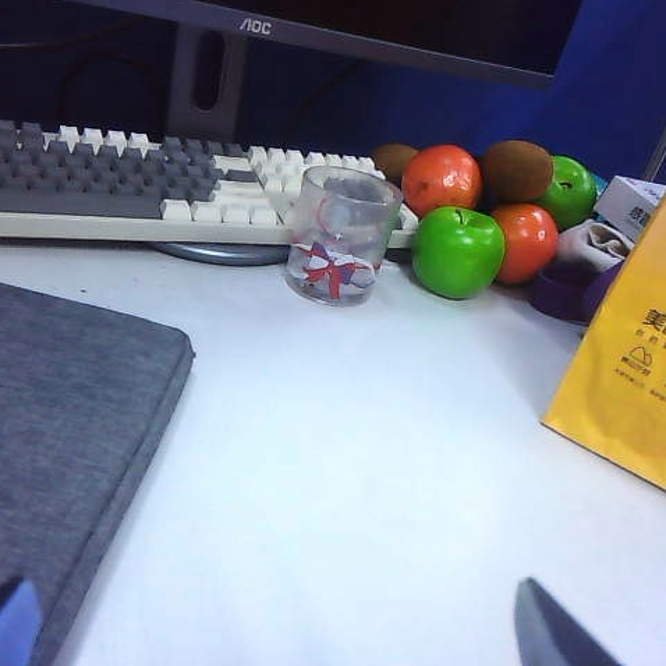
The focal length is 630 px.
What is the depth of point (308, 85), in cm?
65.8
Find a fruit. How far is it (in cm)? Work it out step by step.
Location: (459, 241)
Edges: (414, 238), (499, 266)
Span in pixels = √((499 − 414)² + (266 − 238)²) = 89 px
Actual span ≈ 7.8 cm
Depth = focal length × actual span ÷ span in pixels = 630 × 7.8 ÷ 89 = 55.2 cm
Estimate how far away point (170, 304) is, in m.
0.447
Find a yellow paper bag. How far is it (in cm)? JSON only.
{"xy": [663, 388], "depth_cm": 37.6}
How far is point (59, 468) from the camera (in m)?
0.271
